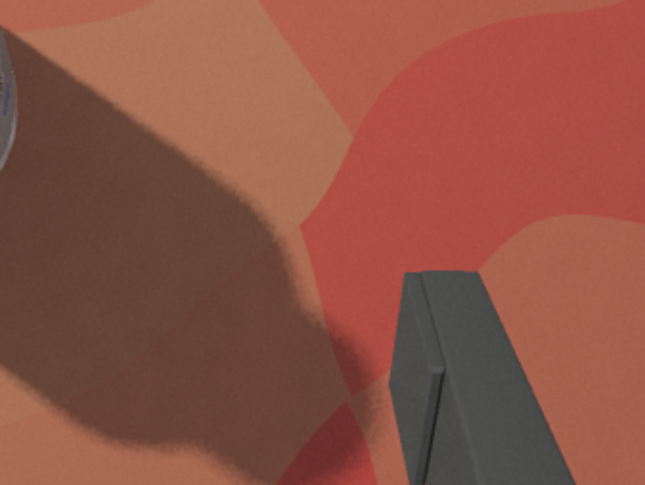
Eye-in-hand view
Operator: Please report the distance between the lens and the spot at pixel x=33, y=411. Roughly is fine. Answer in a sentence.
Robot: In camera coordinates, the spot at pixel x=33, y=411 has a depth of 20 centimeters.
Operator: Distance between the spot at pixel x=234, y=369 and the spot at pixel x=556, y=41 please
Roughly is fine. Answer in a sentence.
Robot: The spot at pixel x=234, y=369 and the spot at pixel x=556, y=41 sit about 9 centimeters from each other.
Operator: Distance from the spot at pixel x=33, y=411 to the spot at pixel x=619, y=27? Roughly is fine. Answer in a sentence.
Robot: distance from the spot at pixel x=619, y=27 to the spot at pixel x=33, y=411 is roughly 14 centimeters
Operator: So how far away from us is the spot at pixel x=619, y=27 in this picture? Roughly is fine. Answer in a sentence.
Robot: The spot at pixel x=619, y=27 lies at roughly 23 centimeters from the camera.
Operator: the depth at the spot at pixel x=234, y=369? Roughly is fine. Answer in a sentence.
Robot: In camera coordinates, the spot at pixel x=234, y=369 has a depth of 21 centimeters.
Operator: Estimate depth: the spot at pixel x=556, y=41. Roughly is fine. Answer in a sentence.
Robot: The distance between the lens and the spot at pixel x=556, y=41 is 22 centimeters.
